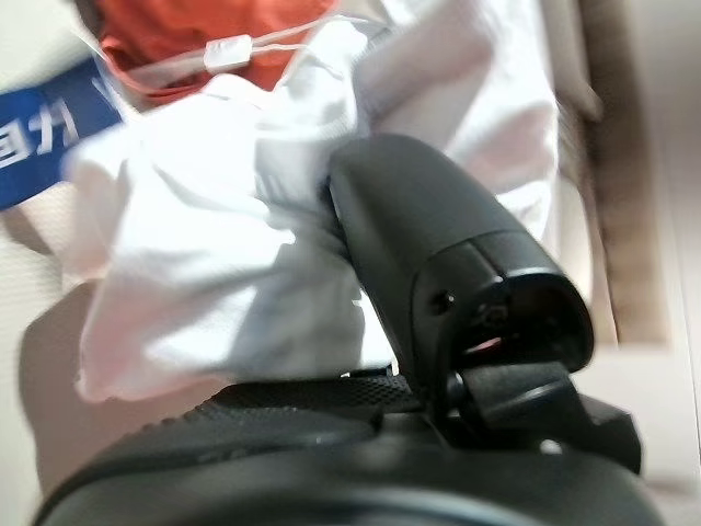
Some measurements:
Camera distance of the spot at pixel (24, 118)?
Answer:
200 millimeters
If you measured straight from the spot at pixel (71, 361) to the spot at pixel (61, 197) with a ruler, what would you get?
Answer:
103 millimeters
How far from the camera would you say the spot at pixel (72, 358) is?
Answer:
212 millimeters
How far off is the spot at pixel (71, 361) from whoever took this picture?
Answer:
211 millimeters
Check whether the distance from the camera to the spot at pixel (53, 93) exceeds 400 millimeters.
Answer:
Nope
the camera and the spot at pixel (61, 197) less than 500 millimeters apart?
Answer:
Yep
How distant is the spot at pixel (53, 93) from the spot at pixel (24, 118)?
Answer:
23 millimeters
